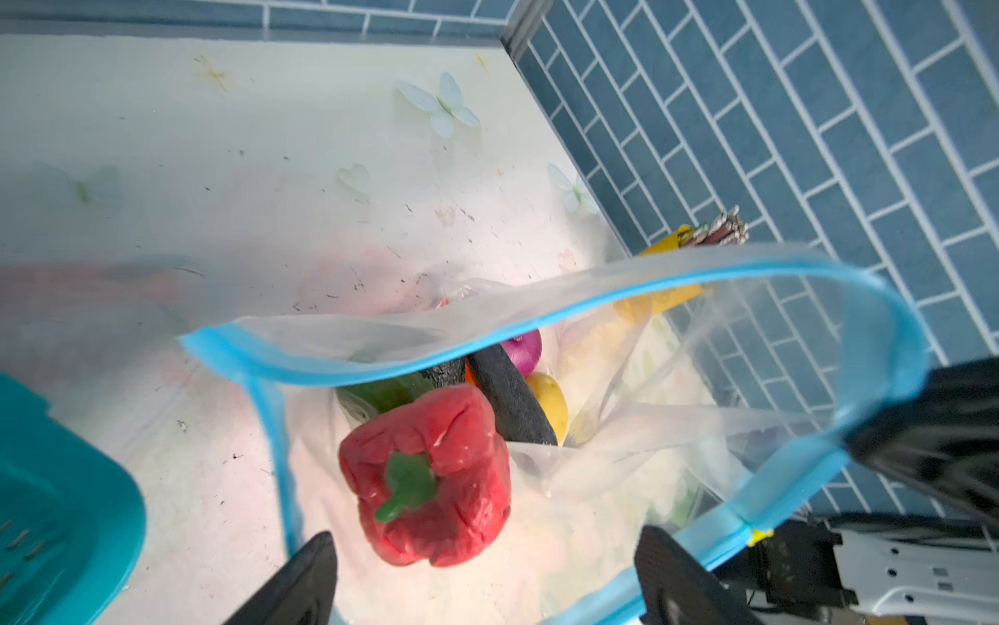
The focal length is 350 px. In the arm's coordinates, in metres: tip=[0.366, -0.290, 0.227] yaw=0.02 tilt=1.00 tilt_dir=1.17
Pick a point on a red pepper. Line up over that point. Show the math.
Red pepper: at (442, 498)
Where the gripper would land: (419, 535)
Offset right in the image: about 0.005 m
Offset up in the image: about 0.012 m
Image right, in the arm's axes = (cos(yaw), sin(yaw)) = (cos(0.02), sin(0.02)) = (1.000, 0.020)
Image up, in the arm's axes = (-sin(yaw), cos(yaw)) = (-0.020, 1.000)
Move = offset right * image right + offset up * image up = 0.005 * (1.000, 0.020) + 0.012 * (-0.020, 1.000) = (0.005, 0.012) m
Target = tip + move = (0.366, -0.290) + (0.005, 0.012) = (0.371, -0.278) m
Distance to move = sqrt(0.005^2 + 0.012^2) = 0.013 m
Already lined up (within 0.02 m)? 0.013 < 0.02, so yes
